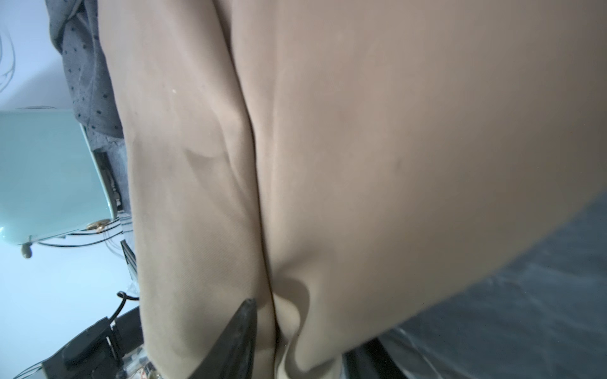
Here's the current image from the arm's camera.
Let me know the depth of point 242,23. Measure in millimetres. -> 76 millimetres.
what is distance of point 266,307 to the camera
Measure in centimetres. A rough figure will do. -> 10 centimetres.
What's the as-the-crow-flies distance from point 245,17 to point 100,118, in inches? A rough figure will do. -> 12 inches.
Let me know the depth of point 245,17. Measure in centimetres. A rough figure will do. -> 7 centimetres.
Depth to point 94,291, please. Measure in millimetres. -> 607 millimetres.
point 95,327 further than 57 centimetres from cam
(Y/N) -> N.
